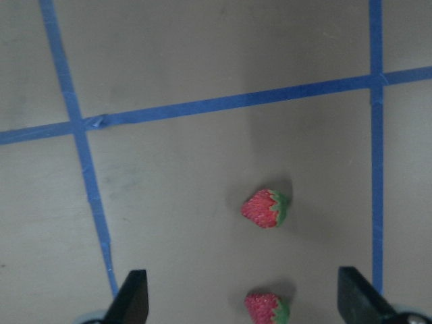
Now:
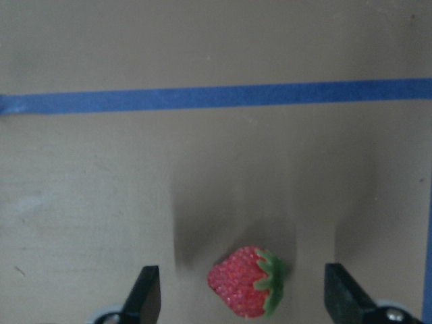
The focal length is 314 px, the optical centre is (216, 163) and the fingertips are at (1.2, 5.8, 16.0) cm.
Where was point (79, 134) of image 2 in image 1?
[155, 133]
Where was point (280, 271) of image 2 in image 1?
[284, 200]
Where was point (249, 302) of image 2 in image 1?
[268, 218]
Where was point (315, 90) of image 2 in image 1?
[296, 90]
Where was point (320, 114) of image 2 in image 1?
[300, 104]
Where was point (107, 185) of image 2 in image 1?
[176, 163]
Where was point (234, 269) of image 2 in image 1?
[257, 202]
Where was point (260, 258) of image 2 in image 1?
[272, 194]
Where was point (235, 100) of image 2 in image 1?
[248, 102]
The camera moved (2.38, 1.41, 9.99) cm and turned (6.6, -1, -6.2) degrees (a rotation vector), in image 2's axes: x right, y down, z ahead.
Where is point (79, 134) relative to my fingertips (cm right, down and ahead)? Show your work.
Match in image 1: (155, 133)
Lens distortion: small
With the camera's turn undone = (155, 133) rotated by (-6.6, 1, 6.2) degrees = (163, 163)
Disparity in x = 163 - 79 = 84 px
Pixels from centre = 163 - 216 = -53 px
Depth = (focal length * move right - pixels from centre * move ahead) / disparity = (314 * 2.38 - (-53) * 9.99) / 84 = (747.32 - (-529.47)) / 84 = 1276.79 / 84 = 15.2 cm
Right of the camera = (x - centre x) * depth / focal length = (79 - 216) * 15.2 / 314 = -6.6 cm
Down from the camera = (y - centre y) * depth / focal length = (134 - 163) * 15.2 / 314 = -1.4 cm
Offset = (right, down, depth) - fingertips = (-6.6, -1.4, 15.2) - (1.2, 5.8, 16.0) = (-7.8, -7.2, -0.8) cm
Between the fingers? no
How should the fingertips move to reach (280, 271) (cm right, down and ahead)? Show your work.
Match in image 1: (284, 200)
Lens distortion: small
With the camera's turn undone = (284, 200) rotated by (-6.6, 1, 6.2) degrees = (285, 245)
Disparity in y = 245 - 271 = -26 px
Pixels from centre = 245 - 163 = 82 px
Depth = (focal length * move down - pixels from centre * move ahead) / disparity = (314 * 1.41 - 82 * 9.99) / (-26) = (442.74 - 819.18) / (-26) = -376.44 / (-26) = 14.5 cm
Right of the camera = (x - centre x) * depth / focal length = (280 - 216) * 14.5 / 314 = 3.0 cm
Down from the camera = (y - centre y) * depth / focal length = (271 - 163) * 14.5 / 314 = 5.0 cm
Offset = (right, down, depth) - fingertips = (3.0, 5.0, 14.5) - (1.2, 5.8, 16.0) = (1.8, -0.8, -1.5) cm
Between the fingers? yes
